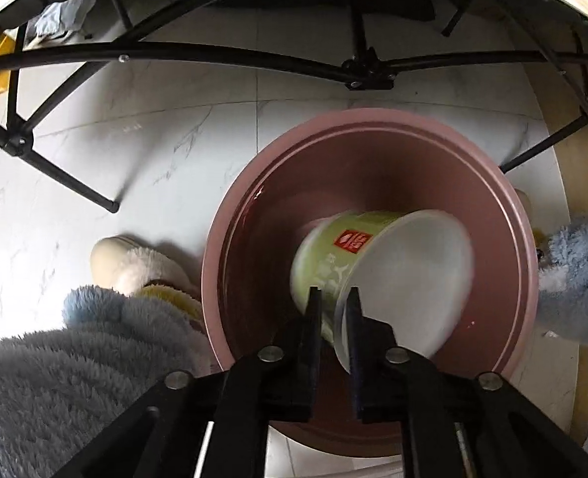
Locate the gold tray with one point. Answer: I don't see the gold tray anywhere in the frame.
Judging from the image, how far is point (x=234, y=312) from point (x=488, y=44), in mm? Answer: It comes to 989 mm.
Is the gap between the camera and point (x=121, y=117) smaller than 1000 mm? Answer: yes
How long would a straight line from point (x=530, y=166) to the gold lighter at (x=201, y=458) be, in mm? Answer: I don't see the gold lighter anywhere in the frame.
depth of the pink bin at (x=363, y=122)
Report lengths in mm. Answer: Depth: 211 mm.
